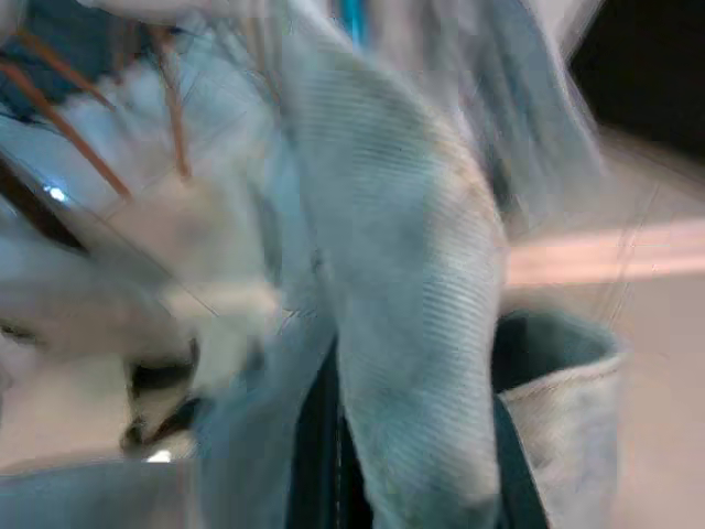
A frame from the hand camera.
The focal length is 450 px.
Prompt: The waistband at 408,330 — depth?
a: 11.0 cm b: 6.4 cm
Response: b

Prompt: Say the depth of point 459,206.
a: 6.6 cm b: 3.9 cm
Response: a

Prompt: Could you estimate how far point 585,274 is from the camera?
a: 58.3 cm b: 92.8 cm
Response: b

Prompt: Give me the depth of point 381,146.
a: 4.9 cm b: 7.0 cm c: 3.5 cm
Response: b

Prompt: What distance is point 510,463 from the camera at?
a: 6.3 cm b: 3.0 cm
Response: a

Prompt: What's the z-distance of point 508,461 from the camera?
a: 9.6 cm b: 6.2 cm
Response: b

